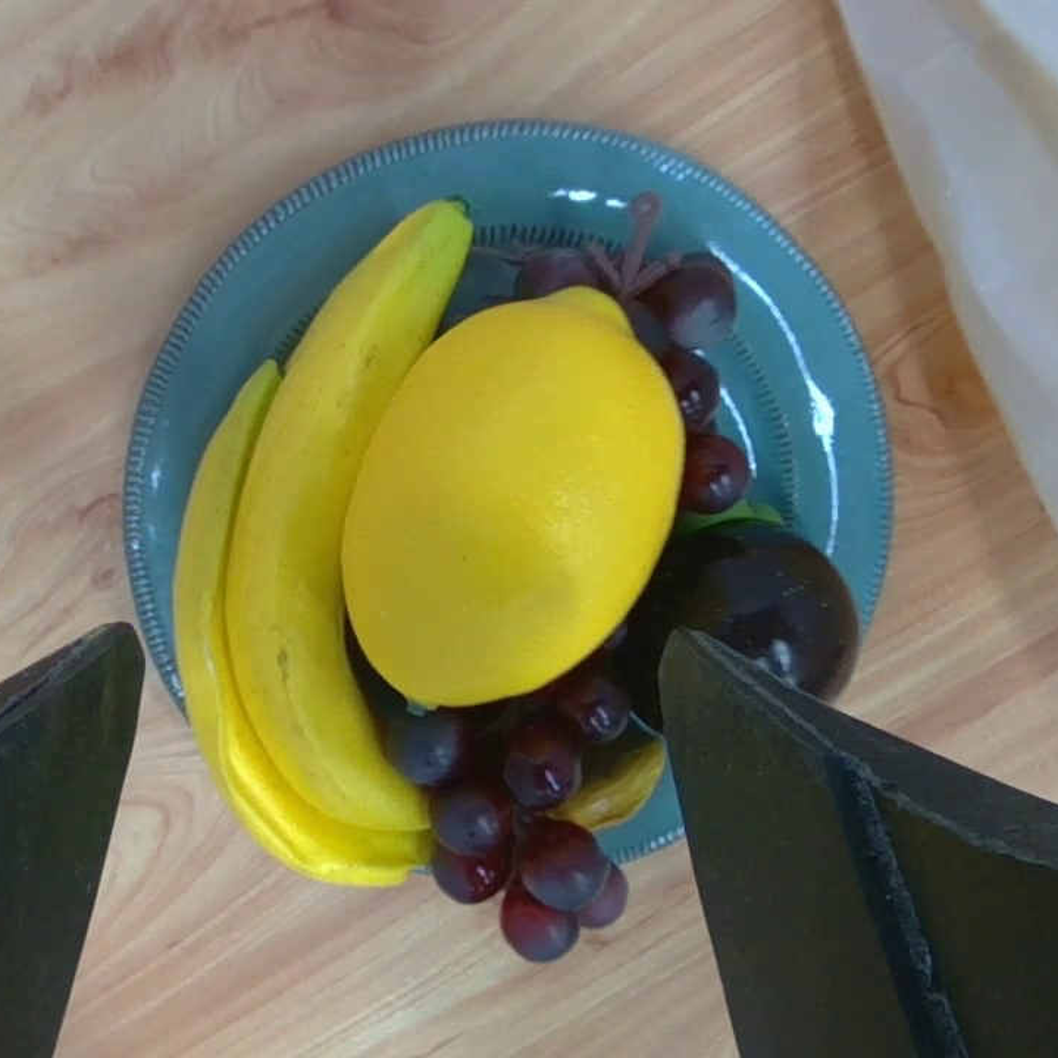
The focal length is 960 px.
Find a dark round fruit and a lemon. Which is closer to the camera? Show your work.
Dark round fruit: at (540, 930), depth ≈ 23.4 cm
Lemon: at (513, 501), depth ≈ 17.1 cm
Compare the depths: 17.1 < 23.4
Answer: lemon
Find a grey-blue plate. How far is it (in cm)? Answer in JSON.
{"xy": [545, 178], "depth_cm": 25.7}
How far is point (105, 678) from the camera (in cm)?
13.1
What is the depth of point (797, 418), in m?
0.27
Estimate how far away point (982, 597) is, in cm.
30.5
